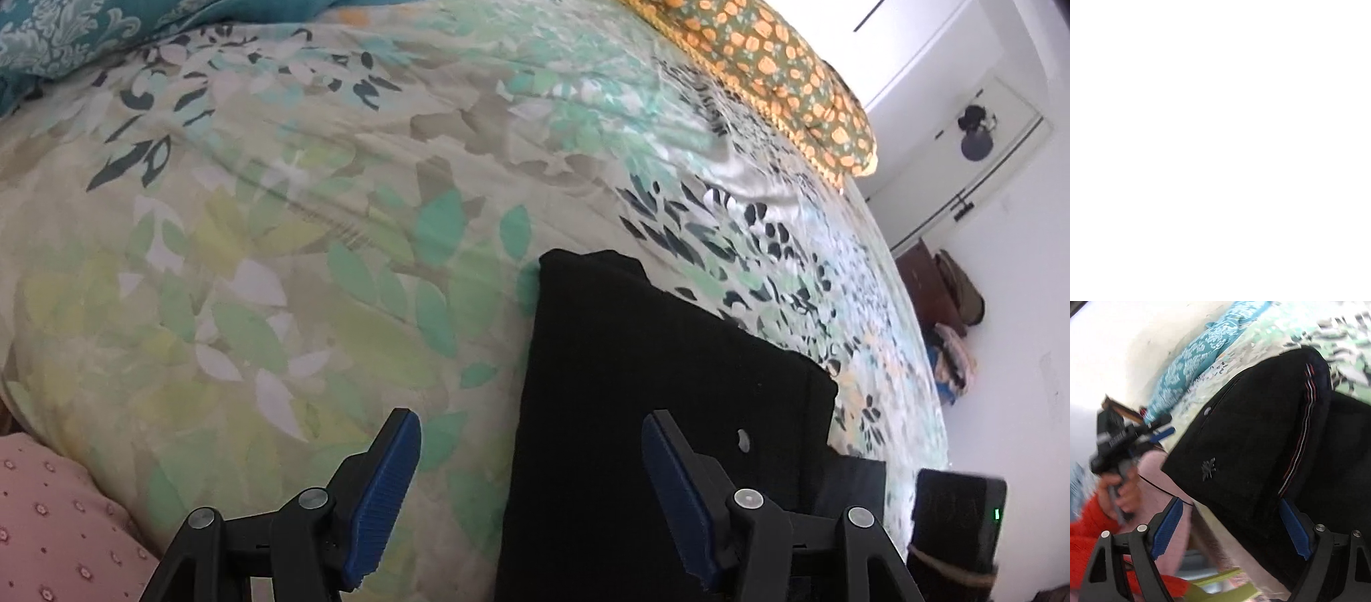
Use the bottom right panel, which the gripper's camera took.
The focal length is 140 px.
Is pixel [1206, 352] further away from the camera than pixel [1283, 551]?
yes
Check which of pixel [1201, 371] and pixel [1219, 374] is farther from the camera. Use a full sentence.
Between pixel [1201, 371] and pixel [1219, 374], the more distant from the lens is pixel [1201, 371].
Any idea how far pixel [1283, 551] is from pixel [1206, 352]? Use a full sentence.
Pixel [1206, 352] lies at a distance from pixel [1283, 551] of about 77.6cm.
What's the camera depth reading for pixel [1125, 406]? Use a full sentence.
From the viewpoint of this photo, pixel [1125, 406] is 85.5cm away.
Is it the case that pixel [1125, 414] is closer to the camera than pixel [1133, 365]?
no
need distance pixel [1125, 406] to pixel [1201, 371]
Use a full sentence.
The 3D distance between pixel [1125, 406] and pixel [1201, 371] comes to 66.4cm.
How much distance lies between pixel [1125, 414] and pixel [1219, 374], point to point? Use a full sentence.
As the crow flies, pixel [1125, 414] to pixel [1219, 374] is 83.6cm.
